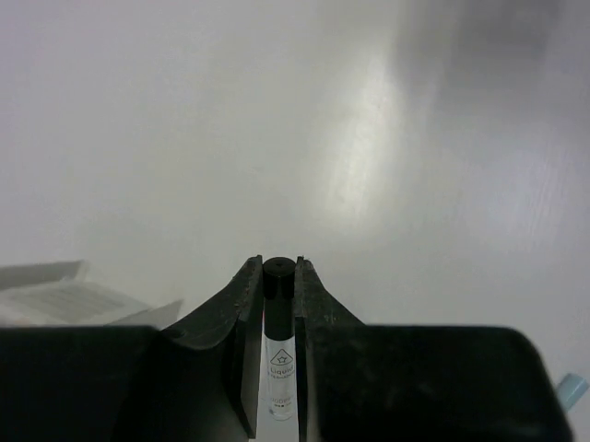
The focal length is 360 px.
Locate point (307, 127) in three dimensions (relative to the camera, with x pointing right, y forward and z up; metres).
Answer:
(0.008, 0.317, 0.082)

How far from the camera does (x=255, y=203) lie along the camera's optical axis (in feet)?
1.05

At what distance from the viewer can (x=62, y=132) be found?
0.35 m

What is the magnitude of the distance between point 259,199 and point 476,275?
7.59 inches

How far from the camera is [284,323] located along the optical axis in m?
0.15

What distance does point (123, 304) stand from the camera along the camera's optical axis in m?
0.32

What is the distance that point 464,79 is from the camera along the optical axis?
301mm

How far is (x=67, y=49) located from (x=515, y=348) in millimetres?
438

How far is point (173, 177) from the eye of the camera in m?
0.33

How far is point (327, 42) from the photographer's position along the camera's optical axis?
1.040 feet

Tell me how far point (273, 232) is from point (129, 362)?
281mm

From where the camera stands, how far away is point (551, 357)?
0.932ft

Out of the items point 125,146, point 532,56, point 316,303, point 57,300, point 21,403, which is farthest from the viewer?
point 125,146

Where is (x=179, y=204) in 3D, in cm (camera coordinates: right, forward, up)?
(-10.9, 32.9, 1.5)

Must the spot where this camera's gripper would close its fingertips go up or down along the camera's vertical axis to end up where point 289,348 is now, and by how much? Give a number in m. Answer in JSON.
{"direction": "down", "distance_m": 0.039}

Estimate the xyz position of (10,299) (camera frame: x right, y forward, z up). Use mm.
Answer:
(-194, 241, -53)

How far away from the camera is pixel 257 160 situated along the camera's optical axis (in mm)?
321

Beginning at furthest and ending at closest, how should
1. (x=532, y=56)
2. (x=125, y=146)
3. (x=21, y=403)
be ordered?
(x=125, y=146) → (x=532, y=56) → (x=21, y=403)

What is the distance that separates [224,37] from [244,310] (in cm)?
31.1

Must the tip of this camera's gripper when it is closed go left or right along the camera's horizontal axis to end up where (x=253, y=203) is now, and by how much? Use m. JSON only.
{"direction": "left", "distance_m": 0.033}

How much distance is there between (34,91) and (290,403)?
0.38 metres

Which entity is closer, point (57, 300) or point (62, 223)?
point (57, 300)

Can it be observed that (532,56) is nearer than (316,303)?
No

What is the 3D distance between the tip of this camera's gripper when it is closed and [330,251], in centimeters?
16.5

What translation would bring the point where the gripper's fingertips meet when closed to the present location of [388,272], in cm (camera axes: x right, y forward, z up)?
(8.2, 15.4, -2.4)

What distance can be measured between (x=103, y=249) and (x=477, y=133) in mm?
349

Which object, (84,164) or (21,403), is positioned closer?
(21,403)
